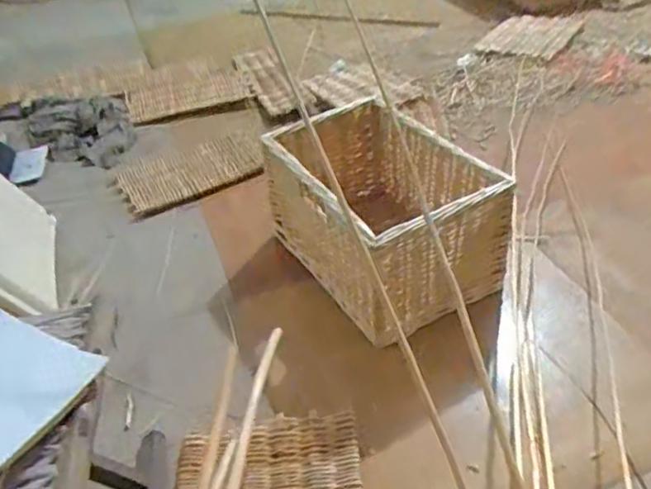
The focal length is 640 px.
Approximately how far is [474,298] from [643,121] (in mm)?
714

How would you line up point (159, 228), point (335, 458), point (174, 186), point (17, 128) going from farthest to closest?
point (17, 128), point (174, 186), point (159, 228), point (335, 458)

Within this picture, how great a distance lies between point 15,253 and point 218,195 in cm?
41.6

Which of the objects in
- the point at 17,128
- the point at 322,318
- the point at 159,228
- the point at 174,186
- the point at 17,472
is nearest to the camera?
the point at 17,472

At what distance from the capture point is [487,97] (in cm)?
162.2

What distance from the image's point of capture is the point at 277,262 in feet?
4.118

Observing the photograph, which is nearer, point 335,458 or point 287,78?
point 335,458

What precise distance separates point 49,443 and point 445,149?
0.774 meters

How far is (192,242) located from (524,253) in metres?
0.653

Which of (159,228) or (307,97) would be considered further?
(307,97)

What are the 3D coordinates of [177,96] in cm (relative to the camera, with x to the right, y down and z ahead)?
(-44.7, -44.7, 192.4)

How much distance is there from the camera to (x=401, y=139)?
1209mm

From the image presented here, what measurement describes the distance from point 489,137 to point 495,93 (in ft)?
0.621

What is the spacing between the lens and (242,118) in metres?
1.718

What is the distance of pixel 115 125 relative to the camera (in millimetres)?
1648

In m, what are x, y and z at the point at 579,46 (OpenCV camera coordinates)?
(0.702, -0.547, 1.763)

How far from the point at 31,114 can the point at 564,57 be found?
1411mm

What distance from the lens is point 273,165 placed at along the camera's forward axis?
118.2 centimetres

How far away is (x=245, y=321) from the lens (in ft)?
3.872

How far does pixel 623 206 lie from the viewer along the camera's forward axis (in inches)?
51.29

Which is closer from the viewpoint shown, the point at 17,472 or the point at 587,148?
the point at 17,472

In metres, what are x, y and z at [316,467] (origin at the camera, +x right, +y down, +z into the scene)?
(-0.012, 0.310, 0.884)

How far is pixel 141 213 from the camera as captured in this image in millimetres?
1368
